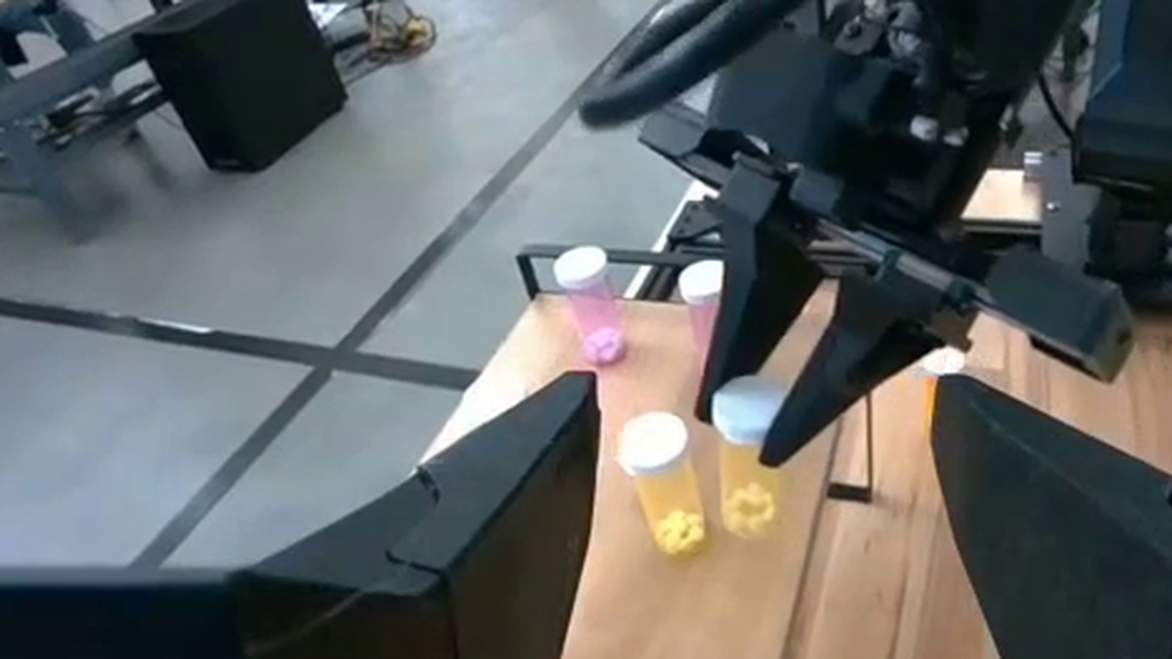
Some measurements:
<question>The pink bottle @ [584, 264] is fixed in place. Closer to the camera or farther from it: which way does the white cap @ [745, 404] have to go to reach it?
Options: closer | farther</question>
<answer>farther</answer>
<question>Would the white cap @ [745, 404] turn out too wide for fingers spreading to 1 centimeter?
Options: No | Yes</question>
<answer>Yes</answer>
<question>Compared with the pink bottle @ [584, 264], is the white cap @ [745, 404] down or up in the picture?
Options: down | up</question>
<answer>down</answer>
